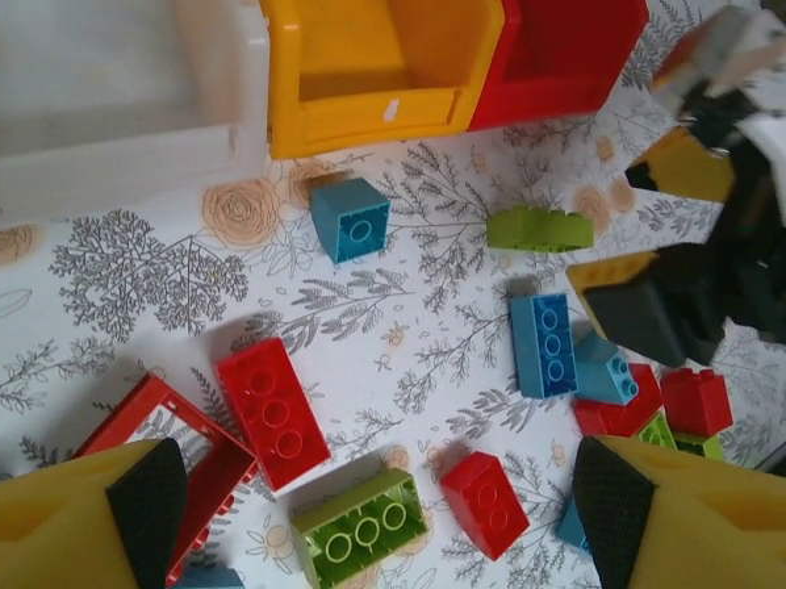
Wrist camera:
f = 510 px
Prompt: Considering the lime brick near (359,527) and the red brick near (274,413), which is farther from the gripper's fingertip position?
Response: lime brick

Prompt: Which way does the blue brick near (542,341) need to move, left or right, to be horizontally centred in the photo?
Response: left

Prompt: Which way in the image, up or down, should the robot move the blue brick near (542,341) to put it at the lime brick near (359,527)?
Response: down

